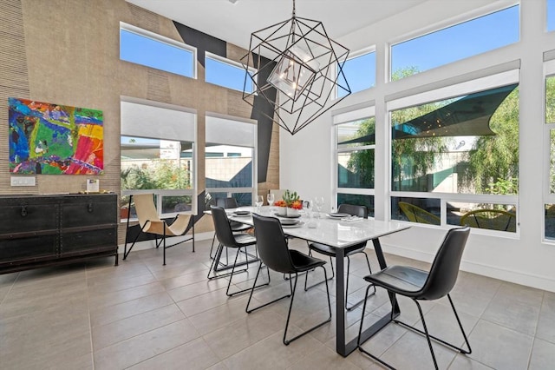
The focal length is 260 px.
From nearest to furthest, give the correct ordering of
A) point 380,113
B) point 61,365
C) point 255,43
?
point 61,365
point 380,113
point 255,43

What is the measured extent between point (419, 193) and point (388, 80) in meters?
1.97

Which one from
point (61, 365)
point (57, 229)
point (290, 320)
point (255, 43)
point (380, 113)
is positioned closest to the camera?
point (61, 365)

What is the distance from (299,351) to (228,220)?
4.58 feet

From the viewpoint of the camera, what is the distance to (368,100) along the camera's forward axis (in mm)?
4598

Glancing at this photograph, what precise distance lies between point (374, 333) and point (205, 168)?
13.3 feet

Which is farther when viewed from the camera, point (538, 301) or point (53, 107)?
point (53, 107)

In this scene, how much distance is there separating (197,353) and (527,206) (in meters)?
3.86

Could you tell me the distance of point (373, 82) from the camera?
4617 millimetres

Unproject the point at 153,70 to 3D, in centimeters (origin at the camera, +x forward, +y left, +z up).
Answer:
(445, 215, 197)

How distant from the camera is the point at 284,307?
2.46 meters

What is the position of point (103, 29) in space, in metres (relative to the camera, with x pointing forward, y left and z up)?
(3.97, 2.68, 2.39)

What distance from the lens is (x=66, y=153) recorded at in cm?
364

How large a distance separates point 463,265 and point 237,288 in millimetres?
3031

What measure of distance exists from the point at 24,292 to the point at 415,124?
5.54 metres

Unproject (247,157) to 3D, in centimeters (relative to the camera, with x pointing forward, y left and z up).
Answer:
(592, 69, 63)

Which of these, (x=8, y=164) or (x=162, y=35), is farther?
(x=162, y=35)

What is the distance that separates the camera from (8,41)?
130 inches

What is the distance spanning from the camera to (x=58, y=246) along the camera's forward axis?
10.5 feet

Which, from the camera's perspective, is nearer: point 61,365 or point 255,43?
point 61,365

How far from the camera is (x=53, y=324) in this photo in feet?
7.06

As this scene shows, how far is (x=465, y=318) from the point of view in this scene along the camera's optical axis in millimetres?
2277

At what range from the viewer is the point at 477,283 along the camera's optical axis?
120 inches
